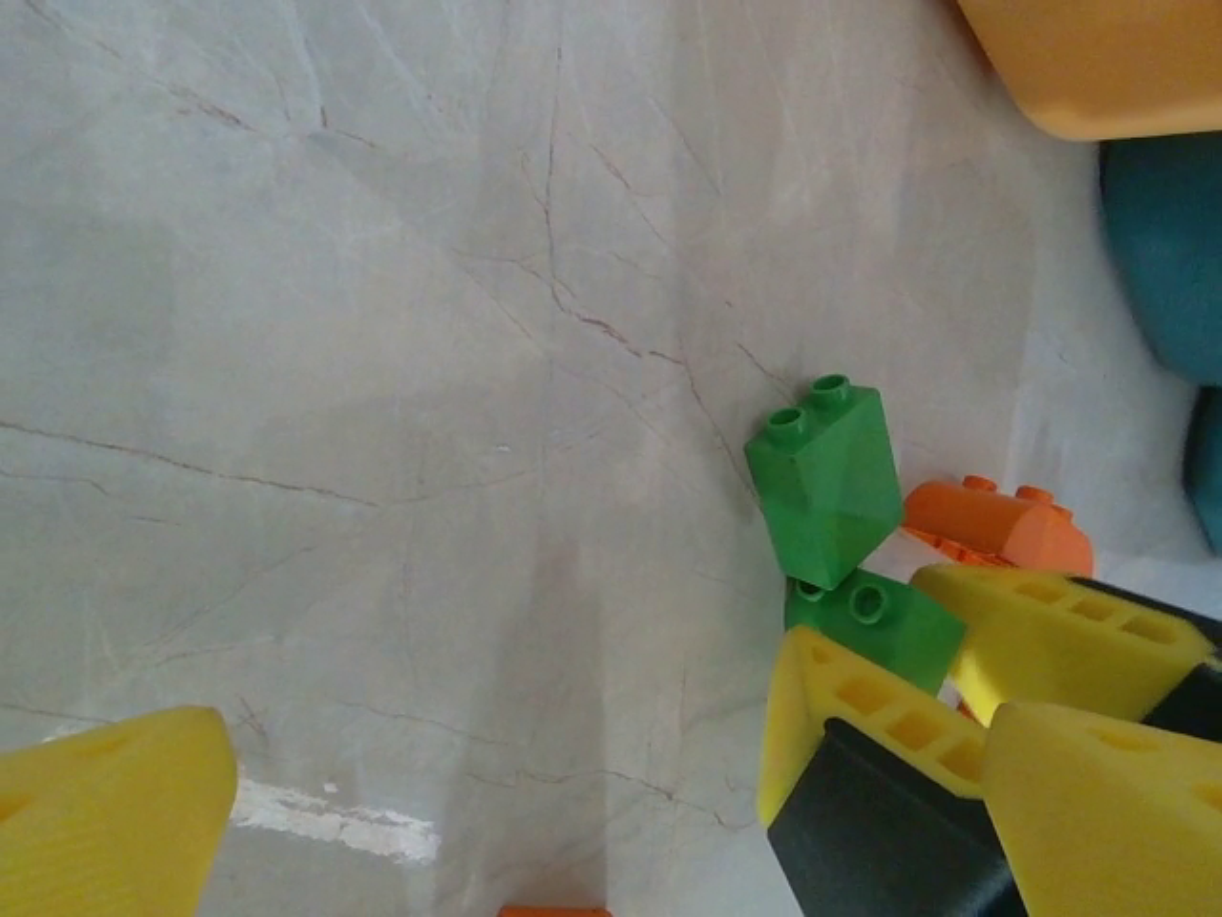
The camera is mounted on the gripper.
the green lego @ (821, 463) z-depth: 17 cm
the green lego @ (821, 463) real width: 3 cm
